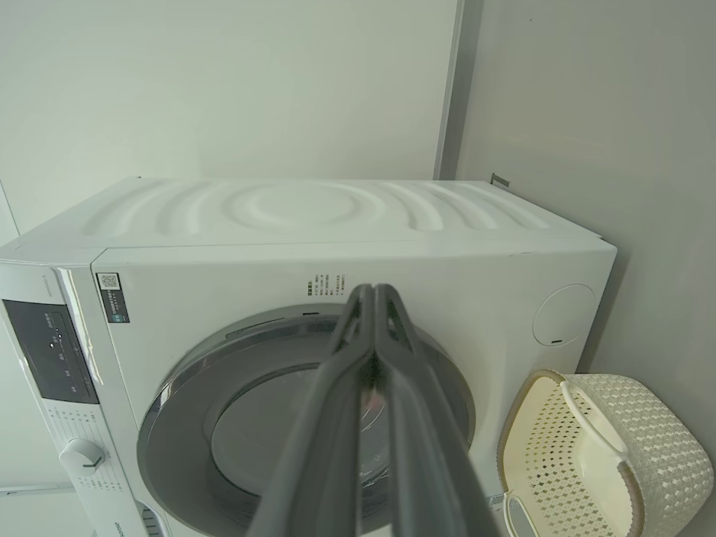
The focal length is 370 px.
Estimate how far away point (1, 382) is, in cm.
121.2
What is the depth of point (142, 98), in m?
0.865
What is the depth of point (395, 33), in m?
0.868
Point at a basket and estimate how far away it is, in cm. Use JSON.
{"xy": [610, 427], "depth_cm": 43.1}
